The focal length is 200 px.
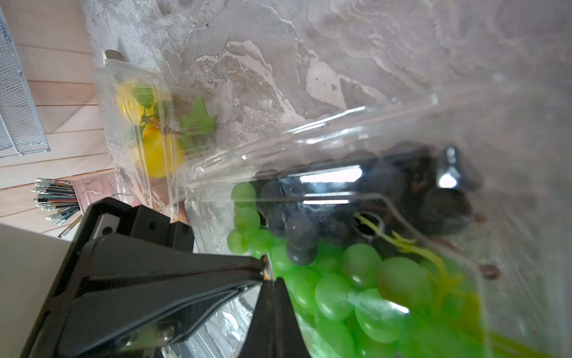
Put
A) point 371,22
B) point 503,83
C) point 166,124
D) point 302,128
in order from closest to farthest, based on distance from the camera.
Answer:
point 503,83, point 371,22, point 302,128, point 166,124

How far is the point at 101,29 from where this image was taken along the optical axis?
0.419m

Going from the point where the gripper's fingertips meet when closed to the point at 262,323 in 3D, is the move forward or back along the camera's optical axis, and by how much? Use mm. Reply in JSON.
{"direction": "back", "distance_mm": 27}

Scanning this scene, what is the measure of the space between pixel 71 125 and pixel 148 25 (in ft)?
1.631

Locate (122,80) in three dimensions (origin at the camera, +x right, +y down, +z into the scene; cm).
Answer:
(-16.3, -9.6, 21.4)

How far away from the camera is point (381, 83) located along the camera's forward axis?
0.352 ft

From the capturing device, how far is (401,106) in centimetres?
10.3

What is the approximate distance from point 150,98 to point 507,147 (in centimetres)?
27.1

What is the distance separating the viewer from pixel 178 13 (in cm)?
21.7

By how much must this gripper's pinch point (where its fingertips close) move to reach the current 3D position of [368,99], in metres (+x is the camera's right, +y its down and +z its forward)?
(0.053, -0.091, 0.018)

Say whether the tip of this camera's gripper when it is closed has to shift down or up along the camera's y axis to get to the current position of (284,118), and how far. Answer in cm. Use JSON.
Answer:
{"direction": "up", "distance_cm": 9.3}

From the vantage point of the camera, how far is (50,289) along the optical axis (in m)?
0.087

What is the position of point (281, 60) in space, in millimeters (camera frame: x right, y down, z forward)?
(5, -79, 146)

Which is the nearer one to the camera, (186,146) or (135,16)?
(186,146)

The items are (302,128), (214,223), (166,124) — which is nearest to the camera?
(302,128)

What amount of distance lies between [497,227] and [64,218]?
72.7cm

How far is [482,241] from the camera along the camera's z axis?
0.306 feet

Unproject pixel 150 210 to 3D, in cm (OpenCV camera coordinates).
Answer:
(-8.7, 2.2, 14.1)

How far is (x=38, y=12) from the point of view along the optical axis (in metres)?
0.474

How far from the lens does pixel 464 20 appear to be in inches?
3.25

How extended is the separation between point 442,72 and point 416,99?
0.013 m

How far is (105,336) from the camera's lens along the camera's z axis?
0.070 meters

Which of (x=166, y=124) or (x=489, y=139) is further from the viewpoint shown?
(x=166, y=124)

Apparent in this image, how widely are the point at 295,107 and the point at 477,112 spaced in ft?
0.317

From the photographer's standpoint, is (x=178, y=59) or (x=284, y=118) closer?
(x=284, y=118)

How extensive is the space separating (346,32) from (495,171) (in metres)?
0.096

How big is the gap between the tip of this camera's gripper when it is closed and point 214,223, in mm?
204
